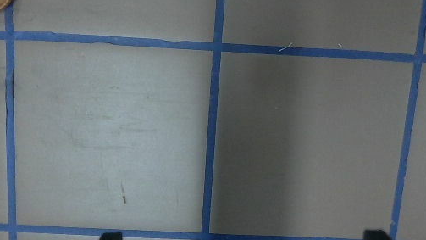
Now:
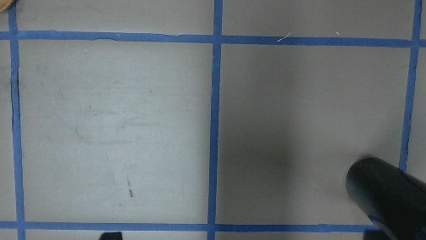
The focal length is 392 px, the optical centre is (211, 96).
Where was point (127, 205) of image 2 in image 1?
[120, 211]
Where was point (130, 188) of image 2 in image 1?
[123, 195]
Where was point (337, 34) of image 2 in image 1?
[340, 46]
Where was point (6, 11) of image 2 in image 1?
[2, 11]
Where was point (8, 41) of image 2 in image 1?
[3, 42]
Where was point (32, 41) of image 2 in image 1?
[28, 42]
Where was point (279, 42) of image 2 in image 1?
[279, 52]
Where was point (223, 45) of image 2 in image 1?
[223, 53]
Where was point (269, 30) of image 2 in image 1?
[271, 39]
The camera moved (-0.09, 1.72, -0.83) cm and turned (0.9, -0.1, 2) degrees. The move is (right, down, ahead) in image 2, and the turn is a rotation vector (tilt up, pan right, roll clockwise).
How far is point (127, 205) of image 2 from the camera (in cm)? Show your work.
Match in image 1: (120, 211)
Lens distortion: small
With the camera's turn undone = (120, 211) rotated by (-0.9, 0.1, -2) degrees = (124, 221)
Shift in y = 221 - 205 = 16 px
Pixels from centre = 221 - 96 = 125 px
Depth = (focal length × move down - pixels from centre × move ahead) / shift = (392 × 1.72 - 125 × (-0.83)) / 16 = (674.24 - (-103.75)) / 16 = 777.99 / 16 = 48.6 cm
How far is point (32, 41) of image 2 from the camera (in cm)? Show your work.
Match in image 1: (28, 42)
Lens distortion: small
With the camera's turn undone = (28, 42) rotated by (-0.9, 0.1, -2) degrees = (28, 55)
Shift in y = 55 - 41 = 14 px
Pixels from centre = 55 - 96 = -41 px
Depth = (focal length × move down - pixels from centre × move ahead) / shift = (392 × 1.72 - (-41) × (-0.83)) / 14 = (674.24 - 34.03) / 14 = 640.21 / 14 = 45.7 cm
